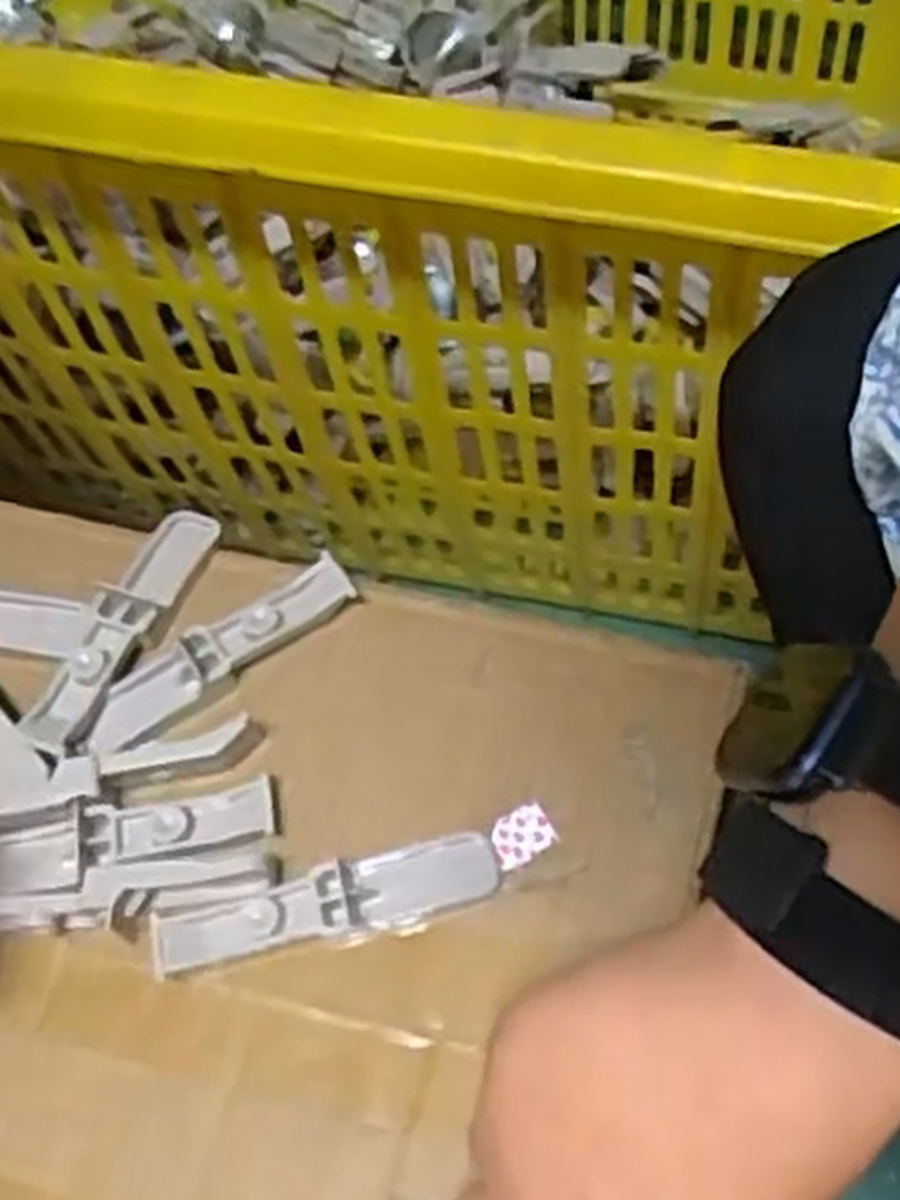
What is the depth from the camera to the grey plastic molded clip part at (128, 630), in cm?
43.9
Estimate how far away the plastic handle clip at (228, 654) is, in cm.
43.1
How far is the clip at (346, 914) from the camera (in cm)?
38.7
